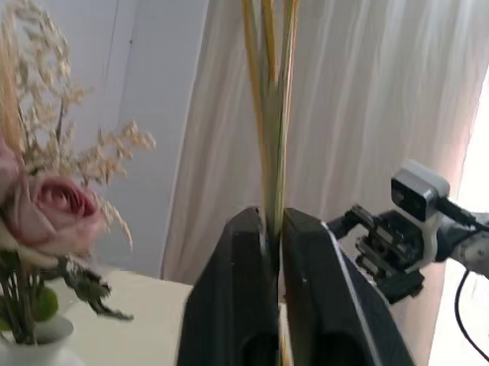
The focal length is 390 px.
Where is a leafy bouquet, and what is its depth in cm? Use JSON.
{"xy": [9, 217], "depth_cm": 19.3}
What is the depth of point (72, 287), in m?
0.24
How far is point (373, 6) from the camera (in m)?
1.22
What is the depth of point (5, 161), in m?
0.19
